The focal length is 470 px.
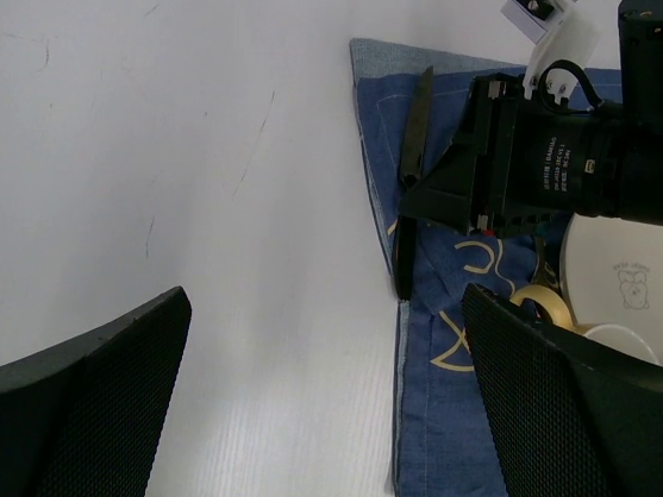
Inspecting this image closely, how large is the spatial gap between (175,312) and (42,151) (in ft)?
0.83

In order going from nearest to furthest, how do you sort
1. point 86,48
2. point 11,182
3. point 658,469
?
point 658,469
point 11,182
point 86,48

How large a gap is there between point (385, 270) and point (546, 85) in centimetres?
17.2

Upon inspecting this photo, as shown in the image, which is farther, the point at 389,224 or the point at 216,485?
the point at 389,224

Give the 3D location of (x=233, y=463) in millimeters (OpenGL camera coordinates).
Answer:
(-66, -145, -315)

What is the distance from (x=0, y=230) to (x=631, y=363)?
0.35m

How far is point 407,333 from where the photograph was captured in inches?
14.01

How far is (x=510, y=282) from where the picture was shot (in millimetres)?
365

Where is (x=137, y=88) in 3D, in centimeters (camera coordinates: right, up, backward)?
(-14.4, 11.9, -34.1)

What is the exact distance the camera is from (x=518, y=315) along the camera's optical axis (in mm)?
115

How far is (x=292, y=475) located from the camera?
0.32 meters

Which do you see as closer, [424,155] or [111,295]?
[111,295]

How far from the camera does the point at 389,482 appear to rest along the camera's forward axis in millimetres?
339

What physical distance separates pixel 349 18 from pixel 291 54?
0.07m

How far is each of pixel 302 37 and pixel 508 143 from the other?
0.671 feet

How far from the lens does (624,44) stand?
0.20 m

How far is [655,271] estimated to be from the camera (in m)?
0.43

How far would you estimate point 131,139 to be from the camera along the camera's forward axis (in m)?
0.33

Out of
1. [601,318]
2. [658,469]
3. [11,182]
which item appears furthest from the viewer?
[601,318]

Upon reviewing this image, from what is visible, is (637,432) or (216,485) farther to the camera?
(216,485)

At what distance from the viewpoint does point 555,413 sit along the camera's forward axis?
0.297 ft

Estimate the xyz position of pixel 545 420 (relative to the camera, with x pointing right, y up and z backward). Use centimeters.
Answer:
(4.4, -3.5, -9.5)

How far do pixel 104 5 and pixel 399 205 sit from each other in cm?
26.9
